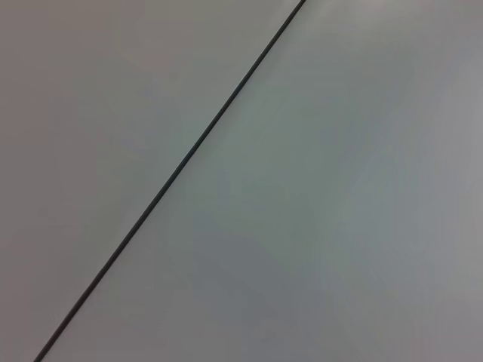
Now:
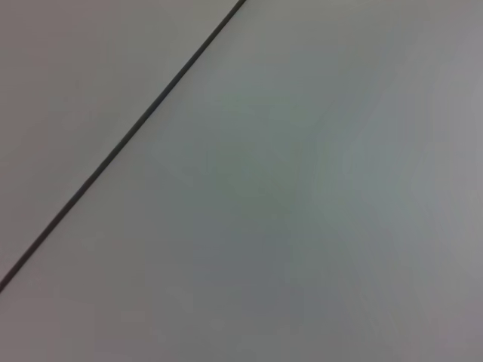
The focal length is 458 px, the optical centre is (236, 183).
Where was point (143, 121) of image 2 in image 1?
[151, 209]
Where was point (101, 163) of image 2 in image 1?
[114, 252]
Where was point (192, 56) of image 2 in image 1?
[194, 144]
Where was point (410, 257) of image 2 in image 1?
[412, 328]
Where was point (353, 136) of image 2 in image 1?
[349, 211]
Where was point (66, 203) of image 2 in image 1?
[82, 293]
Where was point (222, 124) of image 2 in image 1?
[225, 207]
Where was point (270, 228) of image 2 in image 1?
[276, 306]
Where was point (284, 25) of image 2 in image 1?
[278, 110]
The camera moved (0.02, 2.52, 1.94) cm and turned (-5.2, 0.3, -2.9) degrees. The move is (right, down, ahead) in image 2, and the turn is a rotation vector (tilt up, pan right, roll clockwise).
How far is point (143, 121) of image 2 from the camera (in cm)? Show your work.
In image 1: (151, 209)
Lens distortion: small
With the camera's turn undone = (151, 209) rotated by (5.2, -0.3, 2.9) degrees = (148, 163)
Shift in y = 163 - 121 = 42 px
Pixels from centre = 163 - 183 = -20 px
Depth = (focal length * move down - pixels from centre * move ahead) / shift = (458 * 2.52 - (-20) * 1.94) / 42 = (1154.16 - (-38.8)) / 42 = 1192.96 / 42 = 28.4 cm
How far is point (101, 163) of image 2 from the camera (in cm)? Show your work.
In image 1: (114, 252)
Lens distortion: small
With the camera's turn undone = (114, 252) rotated by (5.2, -0.3, 2.9) degrees = (110, 204)
Shift in y = 204 - 163 = 41 px
Pixels from centre = 204 - 183 = 21 px
Depth = (focal length * move down - pixels from centre * move ahead) / shift = (458 * 2.52 - 21 * 1.94) / 41 = (1154.16 - 40.74) / 41 = 1113.42 / 41 = 27.2 cm
